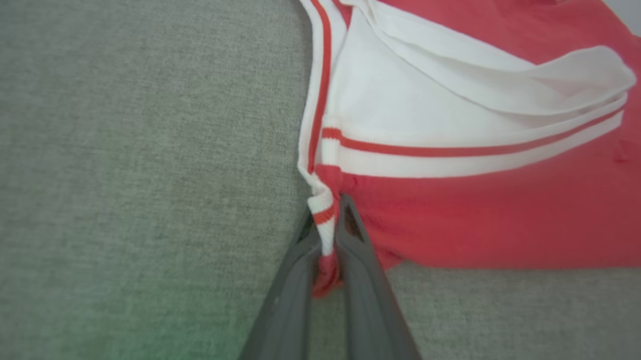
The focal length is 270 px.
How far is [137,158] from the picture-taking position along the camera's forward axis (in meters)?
0.096

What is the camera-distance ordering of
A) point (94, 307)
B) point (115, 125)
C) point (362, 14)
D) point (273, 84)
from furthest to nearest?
point (362, 14)
point (273, 84)
point (115, 125)
point (94, 307)

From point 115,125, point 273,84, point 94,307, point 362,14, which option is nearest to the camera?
point 94,307

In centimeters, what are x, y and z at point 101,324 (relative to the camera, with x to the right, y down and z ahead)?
(-6.8, 4.4, 7.6)

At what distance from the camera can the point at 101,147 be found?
0.312 ft

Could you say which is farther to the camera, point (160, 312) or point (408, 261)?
point (408, 261)

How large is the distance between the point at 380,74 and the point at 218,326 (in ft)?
0.428

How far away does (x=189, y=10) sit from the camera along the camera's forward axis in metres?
0.129

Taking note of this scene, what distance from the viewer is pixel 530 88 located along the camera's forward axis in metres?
0.147

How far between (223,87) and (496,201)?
0.434 ft

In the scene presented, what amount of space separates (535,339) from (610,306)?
0.166ft

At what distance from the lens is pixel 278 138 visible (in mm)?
109

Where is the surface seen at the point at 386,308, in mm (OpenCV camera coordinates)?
(16, 31, 60)

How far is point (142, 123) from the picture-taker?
0.333 feet

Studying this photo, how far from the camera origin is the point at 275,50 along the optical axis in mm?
128

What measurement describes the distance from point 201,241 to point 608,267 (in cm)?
18.9

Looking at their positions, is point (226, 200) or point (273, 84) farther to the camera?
point (273, 84)

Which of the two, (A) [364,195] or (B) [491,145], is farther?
(B) [491,145]

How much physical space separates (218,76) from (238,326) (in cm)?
10.0

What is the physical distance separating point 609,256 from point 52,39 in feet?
0.905

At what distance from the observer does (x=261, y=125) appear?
11.0cm

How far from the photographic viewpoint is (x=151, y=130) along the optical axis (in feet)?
0.331

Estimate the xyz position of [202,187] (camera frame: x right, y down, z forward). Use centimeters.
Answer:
(-4.3, 0.3, 9.6)
